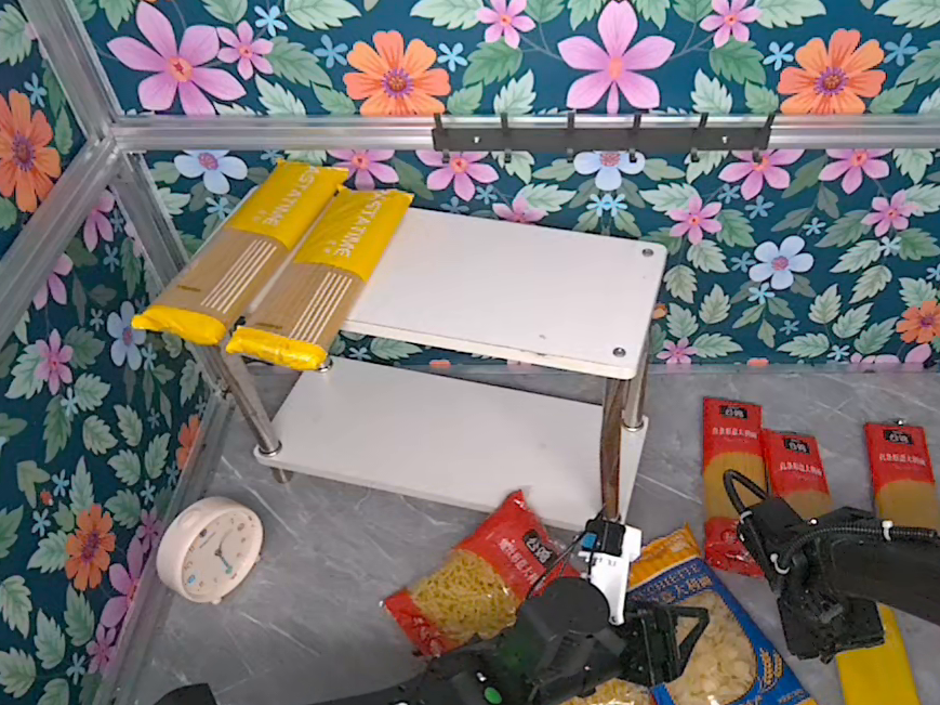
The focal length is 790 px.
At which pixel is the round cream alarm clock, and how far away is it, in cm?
(208, 549), 93.7 cm
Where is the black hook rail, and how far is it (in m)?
(504, 138), 0.942 m
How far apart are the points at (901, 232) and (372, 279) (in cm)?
71.9
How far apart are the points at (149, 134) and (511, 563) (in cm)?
67.0
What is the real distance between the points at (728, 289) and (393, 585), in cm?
63.3
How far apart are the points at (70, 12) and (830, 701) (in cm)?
112.5
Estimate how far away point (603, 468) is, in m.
0.90
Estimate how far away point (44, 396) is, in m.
0.88
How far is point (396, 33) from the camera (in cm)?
86.7
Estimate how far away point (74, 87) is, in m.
0.89
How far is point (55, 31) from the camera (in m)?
0.85
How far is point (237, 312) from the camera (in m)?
0.79
